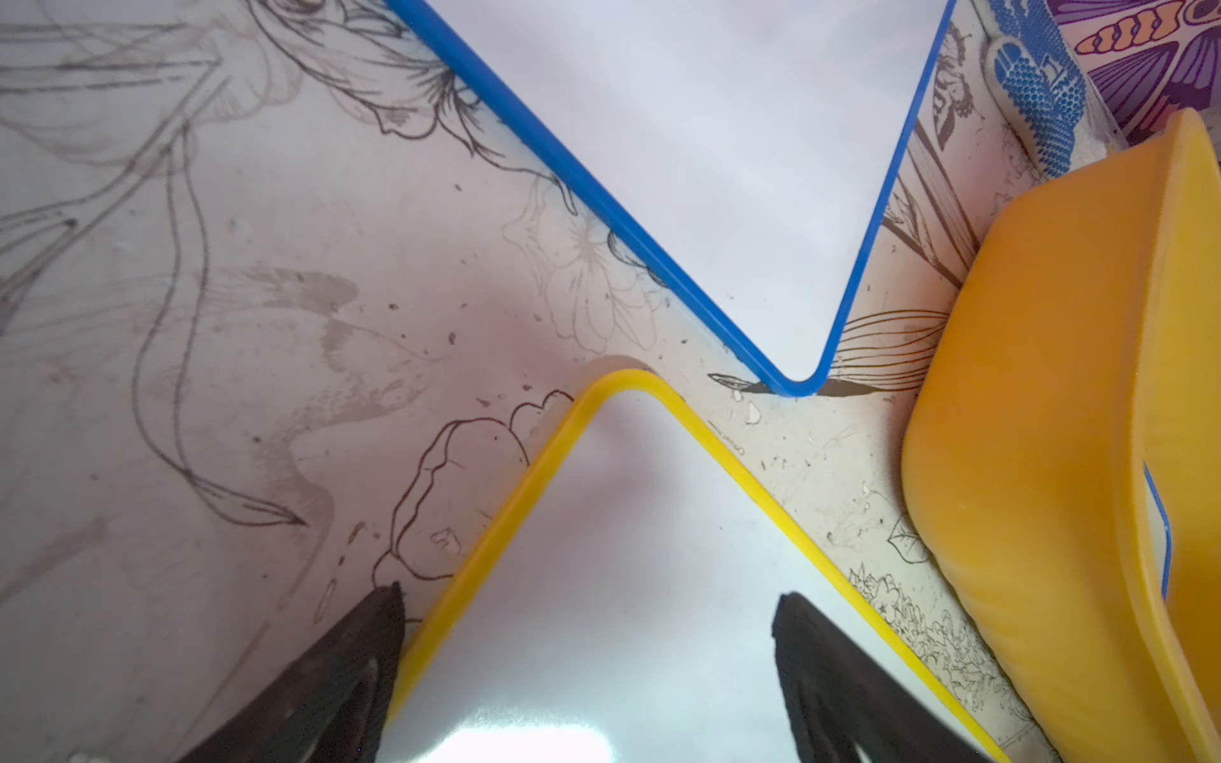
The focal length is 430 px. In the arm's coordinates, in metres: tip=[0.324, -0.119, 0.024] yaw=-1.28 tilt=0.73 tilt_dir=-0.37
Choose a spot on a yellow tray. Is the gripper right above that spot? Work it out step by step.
Yellow tray: at (1070, 393)
Where the gripper would land: (559, 588)
Error right in the picture ≈ 0.155 m
Error up in the picture ≈ 0.047 m
Picture right, in the arm's axes = (cos(yaw), sin(yaw)) = (cos(-1.28), sin(-1.28)) = (0.287, -0.958)
Picture up, in the arm's axes = (-sin(yaw), cos(yaw)) = (0.958, 0.287)
Move = error right × picture right + error up × picture up = 0.155 × (0.287, -0.958) + 0.047 × (0.958, 0.287) = (0.090, -0.135) m
Target = tip + move = (0.324, -0.119) + (0.090, -0.135) = (0.414, -0.254) m
Length of the move = √(0.090² + (-0.135)²) = 0.162 m
Lined up (within 0.02 m)? 0.162 ≥ 0.02, so no
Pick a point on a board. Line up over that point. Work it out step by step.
Board: at (595, 647)
Where the gripper would land: (559, 588)
Error right in the picture ≈ 0.011 m
Error up in the picture ≈ -0.017 m
Picture right, in the arm's axes = (cos(yaw), sin(yaw)) = (cos(-1.28), sin(-1.28)) = (0.287, -0.958)
Picture up, in the arm's axes = (-sin(yaw), cos(yaw)) = (0.958, 0.287)
Move = error right × picture right + error up × picture up = 0.011 × (0.287, -0.958) + (-0.017) × (0.958, 0.287) = (-0.013, -0.015) m
Target = tip + move = (0.324, -0.119) + (-0.013, -0.015) = (0.311, -0.134) m
Length of the move = √((-0.013)² + (-0.015)²) = 0.01985 m
Lined up before moving (within 0.02 m)? 0.01985 < 0.02, so yes
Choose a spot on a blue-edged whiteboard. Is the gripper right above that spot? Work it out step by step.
Blue-edged whiteboard: at (727, 117)
Where the gripper would land: (559, 588)
Error right in the picture ≈ 0.062 m
Error up in the picture ≈ 0.136 m
Picture right, in the arm's axes = (cos(yaw), sin(yaw)) = (cos(-1.28), sin(-1.28)) = (0.287, -0.958)
Picture up, in the arm's axes = (-sin(yaw), cos(yaw)) = (0.958, 0.287)
Move = error right × picture right + error up × picture up = 0.062 × (0.287, -0.958) + 0.136 × (0.958, 0.287) = (0.148, -0.020) m
Target = tip + move = (0.324, -0.119) + (0.148, -0.020) = (0.472, -0.139) m
Length of the move = √(0.148² + (-0.020)²) = 0.149 m
Lined up (within 0.02 m)? 0.149 ≥ 0.02, so no
